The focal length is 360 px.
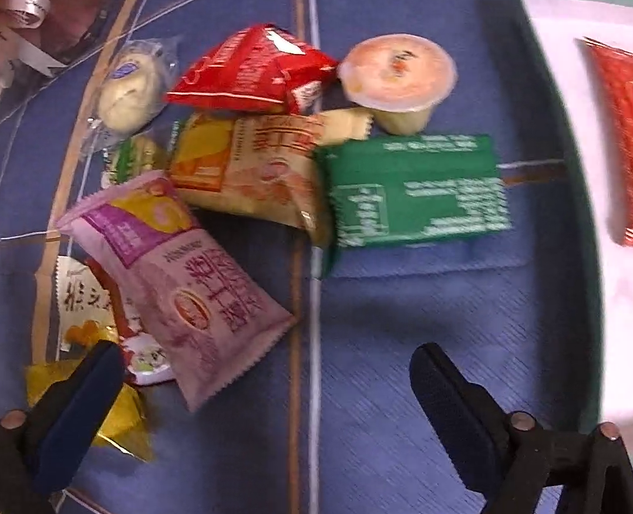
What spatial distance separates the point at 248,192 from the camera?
0.155 metres

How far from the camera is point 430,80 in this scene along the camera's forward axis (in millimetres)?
130

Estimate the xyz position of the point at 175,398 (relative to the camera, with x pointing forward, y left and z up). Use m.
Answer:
(0.175, 0.074, -0.078)

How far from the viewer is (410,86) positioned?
5.18 inches

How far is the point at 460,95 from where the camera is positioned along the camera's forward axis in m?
0.160

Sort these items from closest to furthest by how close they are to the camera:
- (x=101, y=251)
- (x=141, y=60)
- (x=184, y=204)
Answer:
(x=101, y=251)
(x=184, y=204)
(x=141, y=60)

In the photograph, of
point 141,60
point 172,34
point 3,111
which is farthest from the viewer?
point 3,111

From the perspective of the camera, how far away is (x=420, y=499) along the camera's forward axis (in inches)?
4.98

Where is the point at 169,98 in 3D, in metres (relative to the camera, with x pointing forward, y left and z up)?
(0.166, 0.076, 0.084)

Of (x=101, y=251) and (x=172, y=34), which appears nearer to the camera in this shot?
(x=101, y=251)

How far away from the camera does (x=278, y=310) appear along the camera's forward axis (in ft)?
0.521

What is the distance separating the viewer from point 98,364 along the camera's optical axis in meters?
0.082

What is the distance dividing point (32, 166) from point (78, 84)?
10.7 centimetres

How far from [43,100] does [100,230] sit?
389 mm

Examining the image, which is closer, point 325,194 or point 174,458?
point 325,194

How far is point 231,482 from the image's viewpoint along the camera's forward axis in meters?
0.154

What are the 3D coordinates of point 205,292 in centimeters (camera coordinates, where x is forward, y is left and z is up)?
(13.2, 4.2, -1.4)

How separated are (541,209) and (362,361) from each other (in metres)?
0.104

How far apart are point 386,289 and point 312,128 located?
76mm

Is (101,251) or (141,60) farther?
(141,60)

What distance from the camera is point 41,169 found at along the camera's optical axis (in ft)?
0.934

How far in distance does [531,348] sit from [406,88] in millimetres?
117

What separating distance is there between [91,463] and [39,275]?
0.168m
